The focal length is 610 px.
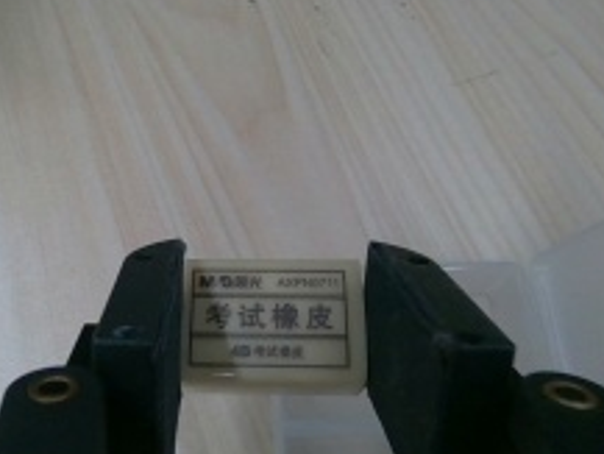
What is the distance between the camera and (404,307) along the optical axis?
0.259 feet

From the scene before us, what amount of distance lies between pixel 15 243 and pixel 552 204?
17.6 centimetres

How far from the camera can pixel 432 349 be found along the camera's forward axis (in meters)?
0.072

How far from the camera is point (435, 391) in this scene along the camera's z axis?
71 millimetres

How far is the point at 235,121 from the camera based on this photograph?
0.700 feet

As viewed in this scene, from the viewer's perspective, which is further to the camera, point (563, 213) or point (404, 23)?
point (404, 23)

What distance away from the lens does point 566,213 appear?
0.698 ft

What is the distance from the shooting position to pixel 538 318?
0.581ft

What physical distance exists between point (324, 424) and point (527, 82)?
0.148 metres

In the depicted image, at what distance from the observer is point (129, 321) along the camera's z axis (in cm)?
7.2

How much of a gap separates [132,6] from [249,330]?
0.610ft

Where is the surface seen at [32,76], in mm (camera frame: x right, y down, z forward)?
(-99, -55, 212)

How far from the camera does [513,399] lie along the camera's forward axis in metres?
0.072

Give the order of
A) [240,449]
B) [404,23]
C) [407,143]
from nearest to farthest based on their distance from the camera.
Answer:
[240,449] < [407,143] < [404,23]

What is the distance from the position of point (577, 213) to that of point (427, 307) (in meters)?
0.156

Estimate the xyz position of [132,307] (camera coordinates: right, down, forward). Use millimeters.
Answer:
(-22, 10, 76)

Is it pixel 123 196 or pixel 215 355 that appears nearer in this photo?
pixel 215 355

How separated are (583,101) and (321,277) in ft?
0.598

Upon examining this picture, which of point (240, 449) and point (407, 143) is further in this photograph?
point (407, 143)

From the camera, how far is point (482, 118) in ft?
0.744

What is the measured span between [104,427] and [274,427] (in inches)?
4.47

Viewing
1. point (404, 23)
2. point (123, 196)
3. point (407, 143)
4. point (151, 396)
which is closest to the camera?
point (151, 396)

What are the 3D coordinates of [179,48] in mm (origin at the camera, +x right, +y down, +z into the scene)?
(-46, -67, 225)
